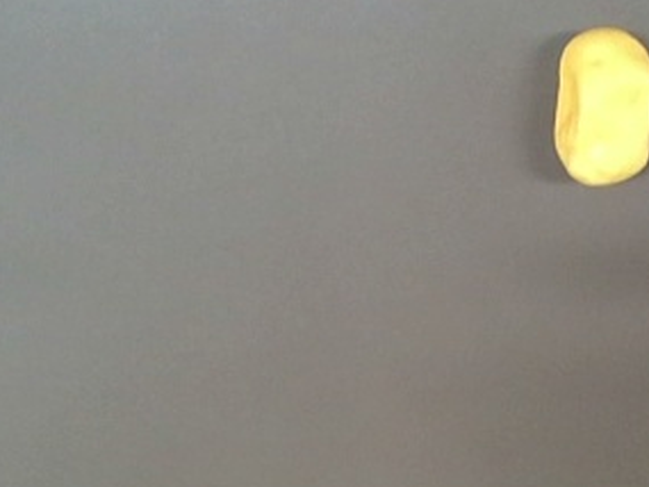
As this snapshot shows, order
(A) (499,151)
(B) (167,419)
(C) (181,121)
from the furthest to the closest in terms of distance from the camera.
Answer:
1. (B) (167,419)
2. (C) (181,121)
3. (A) (499,151)

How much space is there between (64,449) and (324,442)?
0.654ft

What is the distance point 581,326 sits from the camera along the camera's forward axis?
1.928 feet

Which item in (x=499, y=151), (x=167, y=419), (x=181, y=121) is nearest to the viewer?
(x=499, y=151)

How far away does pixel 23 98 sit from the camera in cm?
62.2

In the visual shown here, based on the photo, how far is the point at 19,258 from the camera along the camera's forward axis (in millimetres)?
658

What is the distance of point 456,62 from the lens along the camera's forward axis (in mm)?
556

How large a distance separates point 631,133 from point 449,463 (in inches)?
11.02

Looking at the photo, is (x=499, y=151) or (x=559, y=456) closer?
(x=499, y=151)

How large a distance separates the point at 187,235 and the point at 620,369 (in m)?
0.313

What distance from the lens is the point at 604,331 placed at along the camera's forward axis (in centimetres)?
58.5

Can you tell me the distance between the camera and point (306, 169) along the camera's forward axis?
59.6 centimetres

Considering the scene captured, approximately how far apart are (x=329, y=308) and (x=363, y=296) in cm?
2.6

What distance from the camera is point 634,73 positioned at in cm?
49.4

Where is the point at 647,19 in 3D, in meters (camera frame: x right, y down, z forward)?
(0.198, -0.138, 0.523)

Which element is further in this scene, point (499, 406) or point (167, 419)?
point (167, 419)

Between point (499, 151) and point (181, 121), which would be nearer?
point (499, 151)

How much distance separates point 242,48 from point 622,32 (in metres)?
0.239

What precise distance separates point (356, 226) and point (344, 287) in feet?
0.148

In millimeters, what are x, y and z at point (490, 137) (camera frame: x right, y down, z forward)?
(108, -68, 564)

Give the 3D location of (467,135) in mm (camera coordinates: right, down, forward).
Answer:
(93, -70, 567)

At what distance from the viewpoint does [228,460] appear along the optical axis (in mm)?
674

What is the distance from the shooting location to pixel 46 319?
0.668 metres
